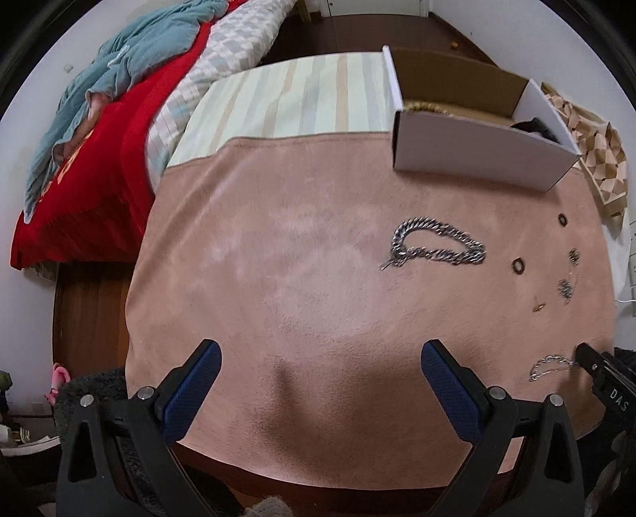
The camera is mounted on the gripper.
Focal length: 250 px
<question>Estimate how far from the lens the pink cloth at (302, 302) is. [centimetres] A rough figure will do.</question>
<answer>18 centimetres</answer>
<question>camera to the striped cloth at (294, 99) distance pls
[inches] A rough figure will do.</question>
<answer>9 inches</answer>
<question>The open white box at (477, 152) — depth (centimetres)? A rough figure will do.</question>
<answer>15 centimetres</answer>
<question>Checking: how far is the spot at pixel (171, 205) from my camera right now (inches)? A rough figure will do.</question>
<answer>9 inches</answer>
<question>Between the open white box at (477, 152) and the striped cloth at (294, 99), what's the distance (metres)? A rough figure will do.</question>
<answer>0.21 metres</answer>
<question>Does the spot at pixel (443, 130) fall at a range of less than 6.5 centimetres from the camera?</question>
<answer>no</answer>
